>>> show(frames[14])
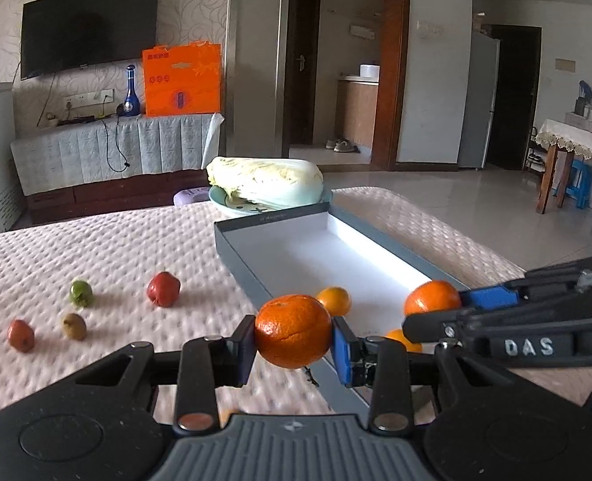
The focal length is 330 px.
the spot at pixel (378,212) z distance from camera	2 feet
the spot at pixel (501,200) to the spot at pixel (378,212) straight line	8 feet
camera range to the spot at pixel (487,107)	9 feet
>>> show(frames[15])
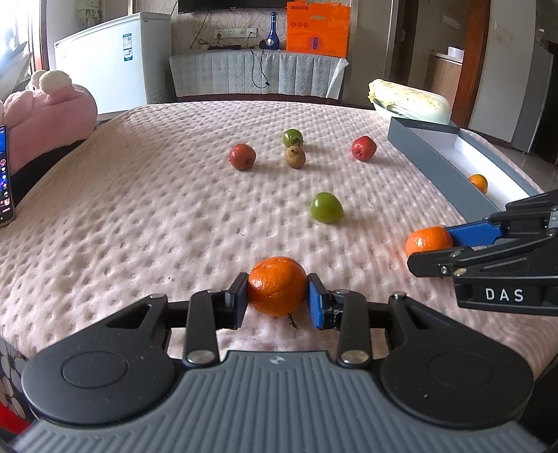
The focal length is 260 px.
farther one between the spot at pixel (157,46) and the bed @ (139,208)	The spot at pixel (157,46)
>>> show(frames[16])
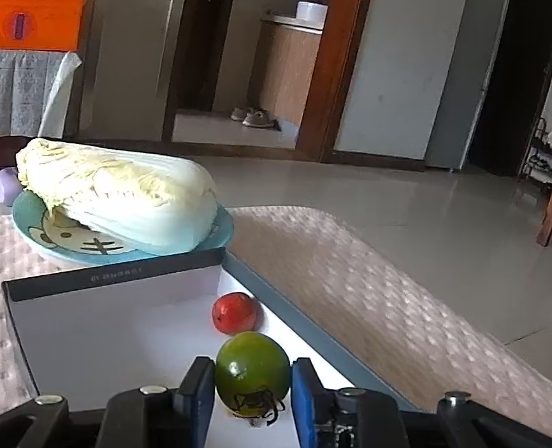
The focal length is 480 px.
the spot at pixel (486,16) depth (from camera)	10 feet
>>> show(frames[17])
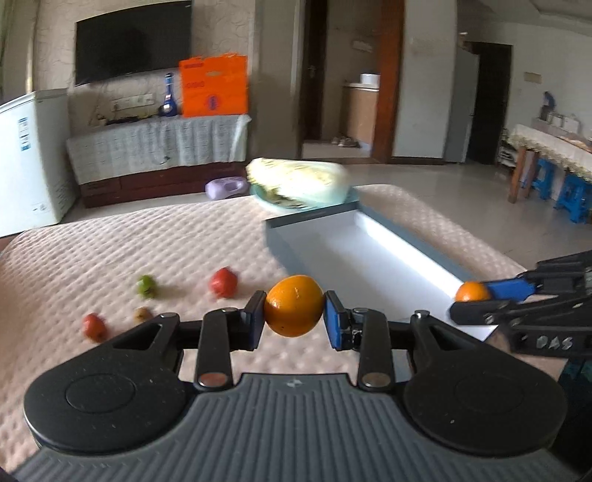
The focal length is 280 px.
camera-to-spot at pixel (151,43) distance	5 feet
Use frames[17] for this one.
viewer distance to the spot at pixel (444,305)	1 foot
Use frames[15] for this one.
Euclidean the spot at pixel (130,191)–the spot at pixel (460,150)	2 feet
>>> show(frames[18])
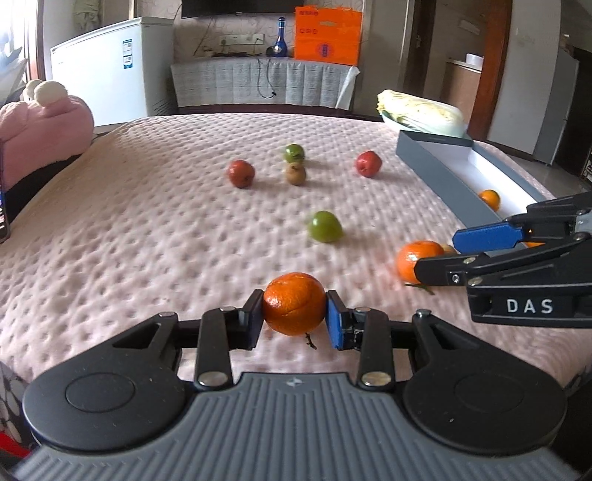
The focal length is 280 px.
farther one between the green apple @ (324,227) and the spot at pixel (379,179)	The spot at pixel (379,179)
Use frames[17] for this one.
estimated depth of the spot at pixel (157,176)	5 feet
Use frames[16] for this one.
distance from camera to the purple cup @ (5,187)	5 feet
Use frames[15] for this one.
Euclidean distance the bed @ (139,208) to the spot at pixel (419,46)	13 feet
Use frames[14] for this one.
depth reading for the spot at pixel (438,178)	9 feet
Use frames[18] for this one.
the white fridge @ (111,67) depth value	4 feet
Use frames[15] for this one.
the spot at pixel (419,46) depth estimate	8 feet
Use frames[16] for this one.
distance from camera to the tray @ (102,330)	1 foot
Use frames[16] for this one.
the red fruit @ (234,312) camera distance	1 foot
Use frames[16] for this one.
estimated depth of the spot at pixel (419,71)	9 feet
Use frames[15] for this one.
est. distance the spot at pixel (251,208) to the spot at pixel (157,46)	6 feet
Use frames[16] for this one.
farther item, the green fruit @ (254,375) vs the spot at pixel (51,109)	The spot at pixel (51,109)
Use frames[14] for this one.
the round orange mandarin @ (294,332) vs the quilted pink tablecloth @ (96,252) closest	The round orange mandarin
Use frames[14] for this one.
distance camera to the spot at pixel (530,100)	11 feet
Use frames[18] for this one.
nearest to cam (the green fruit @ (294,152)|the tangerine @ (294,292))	The tangerine
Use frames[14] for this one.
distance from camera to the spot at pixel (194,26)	6 feet
